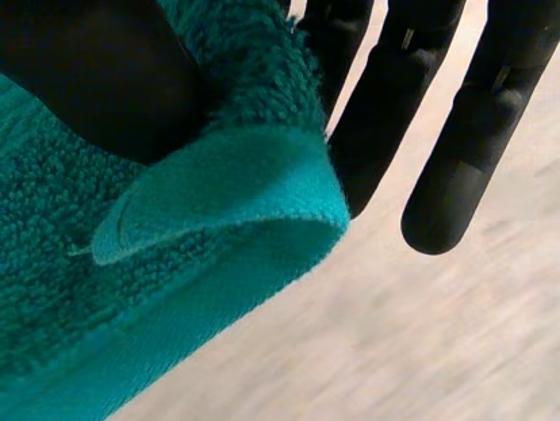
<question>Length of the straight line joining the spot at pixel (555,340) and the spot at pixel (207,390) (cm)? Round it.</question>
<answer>approx 46 cm</answer>
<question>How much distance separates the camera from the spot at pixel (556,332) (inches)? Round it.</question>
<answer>The camera is 27 in from the spot at pixel (556,332).</answer>
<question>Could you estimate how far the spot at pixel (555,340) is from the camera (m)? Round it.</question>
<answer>Roughly 0.69 m from the viewpoint.</answer>
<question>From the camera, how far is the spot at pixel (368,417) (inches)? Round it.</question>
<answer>It's 23 in away.</answer>
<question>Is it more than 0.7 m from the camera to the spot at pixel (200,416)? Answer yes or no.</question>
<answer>No.</answer>
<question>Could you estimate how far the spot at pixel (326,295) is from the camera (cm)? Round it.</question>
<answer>About 59 cm from the camera.</answer>
